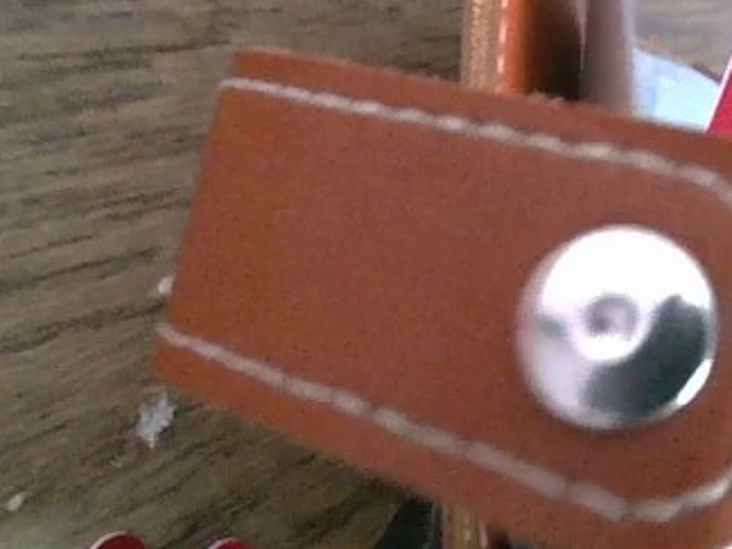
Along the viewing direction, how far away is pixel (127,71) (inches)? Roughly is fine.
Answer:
approximately 4in
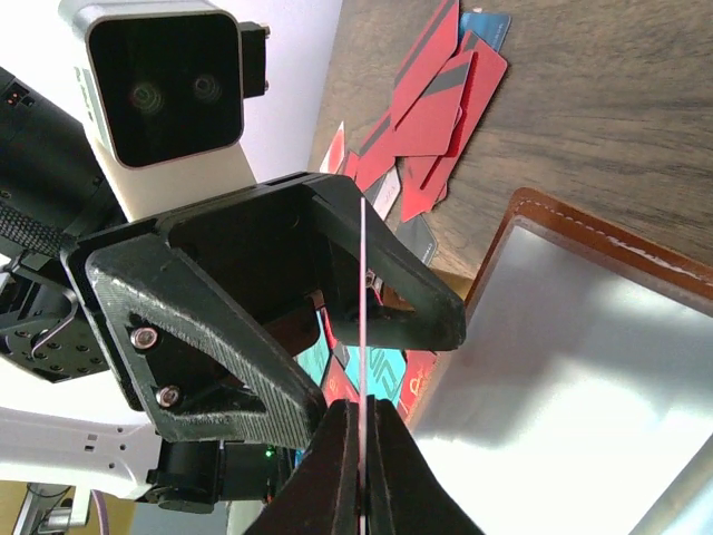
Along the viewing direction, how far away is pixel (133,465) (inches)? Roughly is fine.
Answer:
approximately 17in
